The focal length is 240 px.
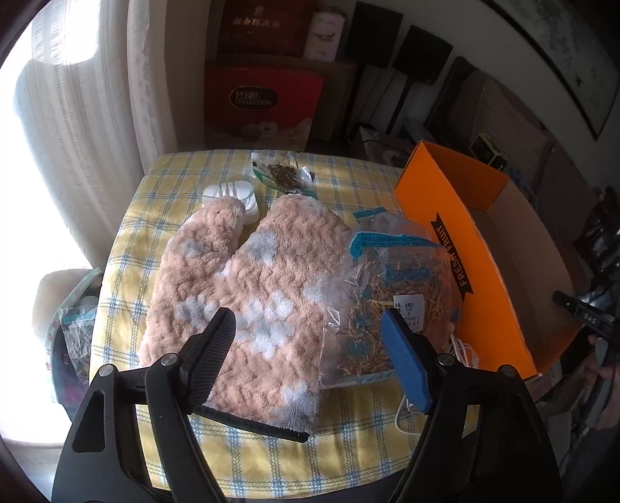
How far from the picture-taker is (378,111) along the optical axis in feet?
3.029

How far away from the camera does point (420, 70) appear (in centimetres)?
62.2

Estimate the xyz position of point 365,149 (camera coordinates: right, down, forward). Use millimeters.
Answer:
(168, -289, 637)

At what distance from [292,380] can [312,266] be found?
3.47 inches

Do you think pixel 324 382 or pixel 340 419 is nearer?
pixel 324 382

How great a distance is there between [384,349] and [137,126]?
0.410 metres

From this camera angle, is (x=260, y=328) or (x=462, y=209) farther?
(x=462, y=209)

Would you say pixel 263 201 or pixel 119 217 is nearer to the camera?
pixel 263 201

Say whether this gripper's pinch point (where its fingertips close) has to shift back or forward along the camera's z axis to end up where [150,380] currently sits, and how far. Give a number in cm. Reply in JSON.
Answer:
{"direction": "back", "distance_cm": 7.7}

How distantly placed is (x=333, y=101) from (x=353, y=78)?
24.6 centimetres

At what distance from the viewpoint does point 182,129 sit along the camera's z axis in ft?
1.132

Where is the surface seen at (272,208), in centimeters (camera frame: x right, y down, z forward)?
(-3.3, -3.9, 22.3)

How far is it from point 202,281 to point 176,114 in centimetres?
31.1

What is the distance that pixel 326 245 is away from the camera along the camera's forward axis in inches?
7.84

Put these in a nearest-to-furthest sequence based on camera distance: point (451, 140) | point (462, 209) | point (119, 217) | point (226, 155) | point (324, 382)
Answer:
1. point (324, 382)
2. point (462, 209)
3. point (226, 155)
4. point (119, 217)
5. point (451, 140)

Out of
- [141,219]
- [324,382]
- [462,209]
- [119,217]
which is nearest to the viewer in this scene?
[324,382]

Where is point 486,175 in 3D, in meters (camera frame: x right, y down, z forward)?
(0.301, -0.125, 0.305)

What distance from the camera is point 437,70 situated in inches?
24.98

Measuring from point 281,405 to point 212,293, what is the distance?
97mm

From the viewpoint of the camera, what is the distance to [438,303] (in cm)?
15.7

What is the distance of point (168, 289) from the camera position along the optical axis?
157mm

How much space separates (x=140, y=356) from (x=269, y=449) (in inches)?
4.51

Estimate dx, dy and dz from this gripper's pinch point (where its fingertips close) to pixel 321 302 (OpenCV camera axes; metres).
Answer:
(0.011, 0.004, 0.045)

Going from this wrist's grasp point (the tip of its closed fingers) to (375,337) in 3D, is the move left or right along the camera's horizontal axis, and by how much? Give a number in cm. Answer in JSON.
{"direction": "right", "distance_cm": 4.1}

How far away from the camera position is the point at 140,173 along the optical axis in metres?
0.360

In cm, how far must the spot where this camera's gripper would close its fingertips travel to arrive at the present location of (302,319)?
4.0

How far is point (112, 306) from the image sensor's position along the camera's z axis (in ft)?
0.532
